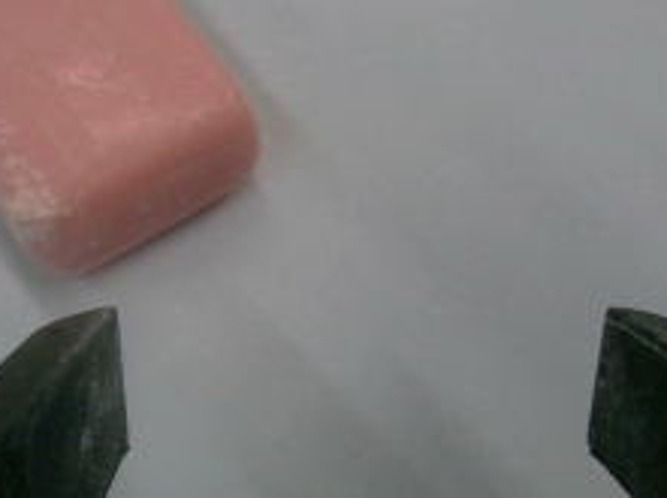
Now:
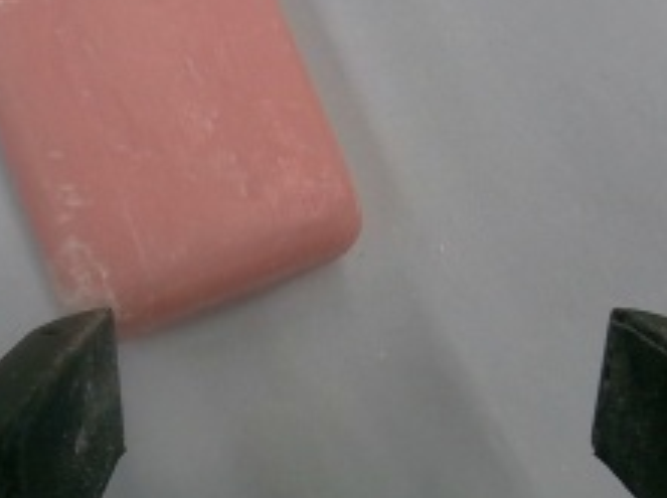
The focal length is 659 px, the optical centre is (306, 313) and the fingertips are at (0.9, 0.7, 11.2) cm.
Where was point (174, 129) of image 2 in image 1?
[81, 67]
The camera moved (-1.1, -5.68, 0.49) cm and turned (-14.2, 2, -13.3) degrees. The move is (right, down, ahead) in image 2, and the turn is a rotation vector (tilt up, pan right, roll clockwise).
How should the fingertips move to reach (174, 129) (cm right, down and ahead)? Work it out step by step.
Match in image 1: (81, 67)
Lens distortion: small
Without the rotation = (81, 67) rotated by (14.2, -2, 13.3) degrees = (113, -205)
Shift in y = -205 - 129 = -334 px
Pixels from centre = -205 - 313 = -518 px
Depth = (focal length × move down - pixels from centre × move ahead) / shift = (659 × (-5.68) - (-518) × 0.49) / (-334) = (-3743.12 - (-253.82)) / (-334) = -3489.3 / (-334) = 10.4 cm
Right of the camera = (x - centre x) × depth / focal length = (174 - 306) × 10.4 / 659 = -2.1 cm
Down from the camera = (y - centre y) × depth / focal length = (129 - 313) × 10.4 / 659 = -2.9 cm
Offset = (right, down, depth) - fingertips = (-2.1, -2.9, 10.4) - (0.9, 0.7, 11.2) = (-3.0, -3.6, -0.8) cm
Is that point where the fingertips would close? no
